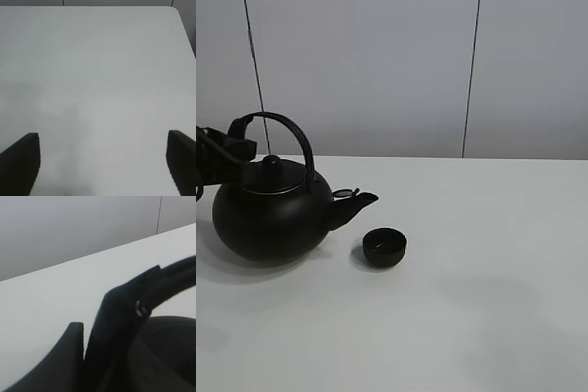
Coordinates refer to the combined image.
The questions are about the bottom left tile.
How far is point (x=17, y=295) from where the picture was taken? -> 0.398 metres
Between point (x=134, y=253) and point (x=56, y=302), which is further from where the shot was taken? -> Point (x=134, y=253)
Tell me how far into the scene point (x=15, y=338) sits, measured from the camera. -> 0.343 metres
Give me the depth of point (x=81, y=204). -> 0.540 metres
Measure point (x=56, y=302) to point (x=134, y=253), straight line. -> 0.142 metres
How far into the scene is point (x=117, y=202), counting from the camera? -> 0.571 metres
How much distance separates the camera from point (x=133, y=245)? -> 0.470 metres
